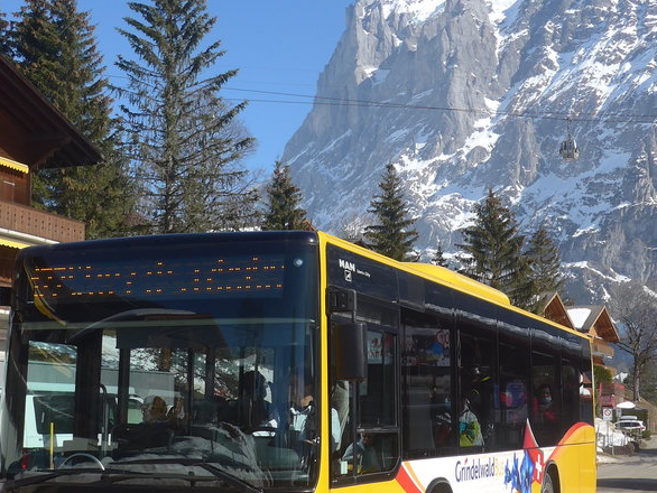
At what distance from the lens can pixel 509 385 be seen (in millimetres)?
11667

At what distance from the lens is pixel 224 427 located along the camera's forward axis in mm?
7282

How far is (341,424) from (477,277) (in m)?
57.2

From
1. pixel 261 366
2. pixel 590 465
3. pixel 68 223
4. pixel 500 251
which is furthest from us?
pixel 500 251

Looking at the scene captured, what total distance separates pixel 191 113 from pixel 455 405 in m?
38.4

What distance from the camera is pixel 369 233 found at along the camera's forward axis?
5850 cm

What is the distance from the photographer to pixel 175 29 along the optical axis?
47716 millimetres

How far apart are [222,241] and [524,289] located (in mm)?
57841

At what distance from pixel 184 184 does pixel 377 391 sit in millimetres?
37991

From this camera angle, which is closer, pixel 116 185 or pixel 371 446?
pixel 371 446

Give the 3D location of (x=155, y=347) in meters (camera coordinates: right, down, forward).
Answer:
(-1.17, 0.69, 7.68)

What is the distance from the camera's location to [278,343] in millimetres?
7372

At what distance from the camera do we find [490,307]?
37.3 feet

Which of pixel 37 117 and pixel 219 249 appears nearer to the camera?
pixel 219 249

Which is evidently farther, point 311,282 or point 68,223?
point 68,223

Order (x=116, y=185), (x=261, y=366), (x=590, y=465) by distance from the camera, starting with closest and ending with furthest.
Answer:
1. (x=261, y=366)
2. (x=590, y=465)
3. (x=116, y=185)

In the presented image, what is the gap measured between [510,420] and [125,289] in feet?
17.0

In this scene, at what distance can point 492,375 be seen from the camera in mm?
11083

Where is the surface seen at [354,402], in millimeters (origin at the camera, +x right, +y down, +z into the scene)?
(184, 1091, 7824)

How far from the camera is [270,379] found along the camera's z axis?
728 centimetres

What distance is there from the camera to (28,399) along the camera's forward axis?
7.98 metres

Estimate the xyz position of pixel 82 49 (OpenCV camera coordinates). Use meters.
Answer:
(-11.07, -8.85, 51.78)

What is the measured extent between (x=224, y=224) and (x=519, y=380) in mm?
36240
